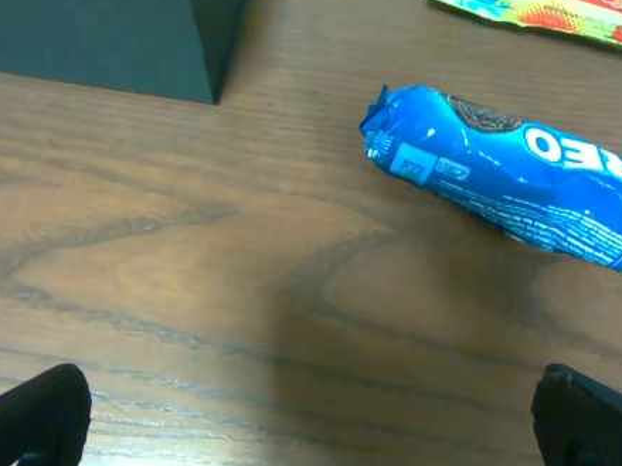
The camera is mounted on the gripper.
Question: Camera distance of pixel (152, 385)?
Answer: 19cm

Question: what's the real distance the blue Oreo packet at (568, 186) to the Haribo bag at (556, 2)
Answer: 13cm

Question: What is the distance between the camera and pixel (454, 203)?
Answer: 22cm

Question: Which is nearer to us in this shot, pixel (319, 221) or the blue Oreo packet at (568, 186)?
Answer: The blue Oreo packet at (568, 186)

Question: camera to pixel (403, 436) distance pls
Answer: 19cm

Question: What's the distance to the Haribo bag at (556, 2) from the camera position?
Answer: 25cm

